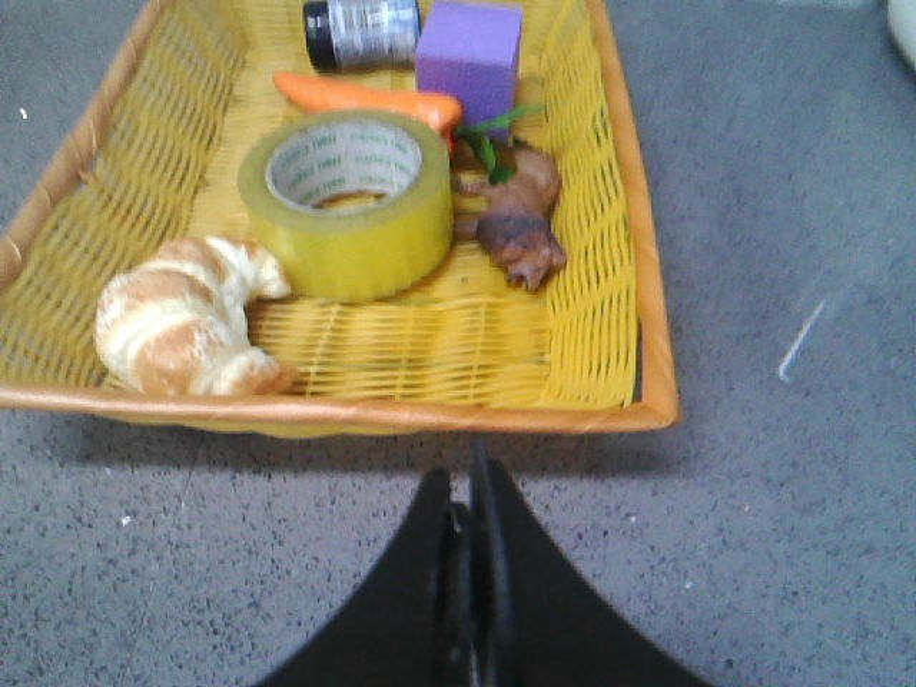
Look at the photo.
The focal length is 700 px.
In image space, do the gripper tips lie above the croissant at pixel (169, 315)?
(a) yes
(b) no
(b)
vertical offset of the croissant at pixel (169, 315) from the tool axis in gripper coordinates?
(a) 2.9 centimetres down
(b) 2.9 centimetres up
(a)
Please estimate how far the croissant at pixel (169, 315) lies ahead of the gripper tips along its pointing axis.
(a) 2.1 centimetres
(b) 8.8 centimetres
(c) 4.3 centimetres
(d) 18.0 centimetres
(d)
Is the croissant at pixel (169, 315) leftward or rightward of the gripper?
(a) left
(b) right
(a)
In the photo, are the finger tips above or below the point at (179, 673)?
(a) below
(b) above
(b)
